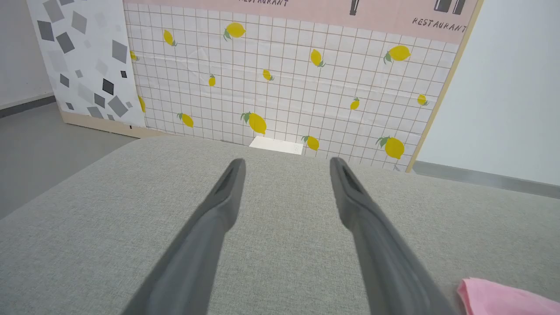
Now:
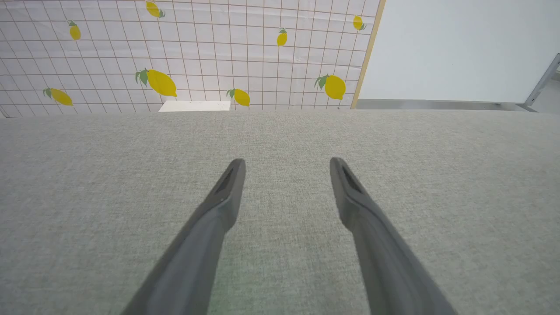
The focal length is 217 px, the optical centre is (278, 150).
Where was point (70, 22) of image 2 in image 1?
[211, 74]
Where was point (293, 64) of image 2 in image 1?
[360, 124]
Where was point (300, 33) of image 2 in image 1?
[370, 102]
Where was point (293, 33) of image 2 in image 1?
[364, 101]
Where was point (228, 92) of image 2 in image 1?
[303, 137]
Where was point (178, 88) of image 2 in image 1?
[268, 128]
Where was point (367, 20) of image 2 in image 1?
[430, 99]
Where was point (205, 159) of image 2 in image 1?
[313, 184]
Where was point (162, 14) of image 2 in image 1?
[271, 78]
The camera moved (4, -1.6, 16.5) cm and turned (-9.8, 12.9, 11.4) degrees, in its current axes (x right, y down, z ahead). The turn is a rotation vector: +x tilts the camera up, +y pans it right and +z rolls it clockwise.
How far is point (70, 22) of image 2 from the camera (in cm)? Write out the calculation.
Same point in image 1: (211, 74)
Lens distortion: too large to triangulate
Estimated depth ≈ 53.1 cm
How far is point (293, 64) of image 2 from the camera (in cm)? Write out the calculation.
Same point in image 1: (360, 124)
Lens distortion: small
With the camera's turn undone = (360, 124) rotated by (9.8, -12.9, -11.4) degrees = (300, 77)
Shift in y = 77 - 64 = 13 px
Pixels from centre = 77 - 150 = -73 px
Depth = (focal length * move down - pixels from centre * move ahead) / shift = (217 * (-1.6) - (-73) * 16.5) / 13 = (-347.2 - (-1204.5)) / 13 = 857.3 / 13 = 65.9 cm
